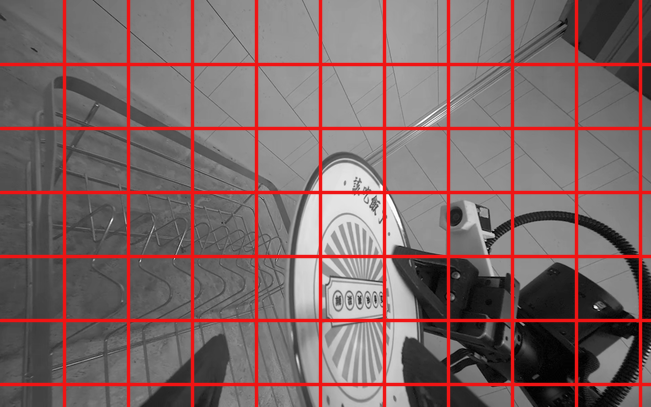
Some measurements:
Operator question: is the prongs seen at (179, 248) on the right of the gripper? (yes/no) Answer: no
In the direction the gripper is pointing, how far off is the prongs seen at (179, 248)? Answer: 19.3 cm
